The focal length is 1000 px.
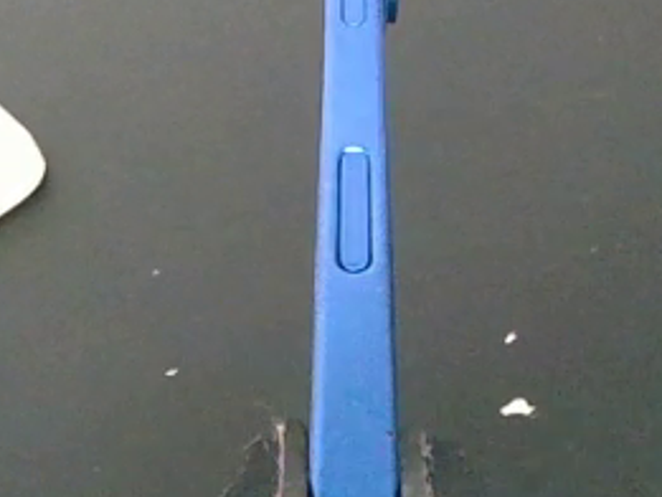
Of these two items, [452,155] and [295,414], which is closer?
[295,414]

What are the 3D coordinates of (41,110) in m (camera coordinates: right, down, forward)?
(-0.090, -0.043, 0.311)

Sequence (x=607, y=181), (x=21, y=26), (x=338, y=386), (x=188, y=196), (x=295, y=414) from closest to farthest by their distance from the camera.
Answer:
(x=338, y=386) → (x=295, y=414) → (x=607, y=181) → (x=188, y=196) → (x=21, y=26)

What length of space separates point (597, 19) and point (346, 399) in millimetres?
236

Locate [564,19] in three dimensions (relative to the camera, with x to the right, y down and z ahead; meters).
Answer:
(0.071, -0.070, 0.296)

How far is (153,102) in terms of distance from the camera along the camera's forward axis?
303 millimetres

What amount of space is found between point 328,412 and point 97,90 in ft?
0.812

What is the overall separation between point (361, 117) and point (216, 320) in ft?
0.461

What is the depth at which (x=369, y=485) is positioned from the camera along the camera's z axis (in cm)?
8.5

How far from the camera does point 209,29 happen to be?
1.061ft

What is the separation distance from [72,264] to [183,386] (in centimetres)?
5.4

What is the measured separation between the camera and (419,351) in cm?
22.8

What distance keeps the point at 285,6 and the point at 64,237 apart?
0.109 m

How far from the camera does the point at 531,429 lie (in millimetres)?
210

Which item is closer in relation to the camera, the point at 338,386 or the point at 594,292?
the point at 338,386

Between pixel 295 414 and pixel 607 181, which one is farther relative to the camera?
pixel 607 181

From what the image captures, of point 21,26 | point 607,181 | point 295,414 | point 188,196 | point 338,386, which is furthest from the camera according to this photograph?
point 21,26

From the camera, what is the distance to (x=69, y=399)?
9.30 inches

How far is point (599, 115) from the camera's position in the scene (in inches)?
10.49

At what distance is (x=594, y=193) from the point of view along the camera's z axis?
24.8cm

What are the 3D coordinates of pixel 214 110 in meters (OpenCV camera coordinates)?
(-0.035, -0.041, 0.296)

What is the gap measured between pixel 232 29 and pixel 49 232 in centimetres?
9.3

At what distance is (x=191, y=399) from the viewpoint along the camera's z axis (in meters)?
0.230
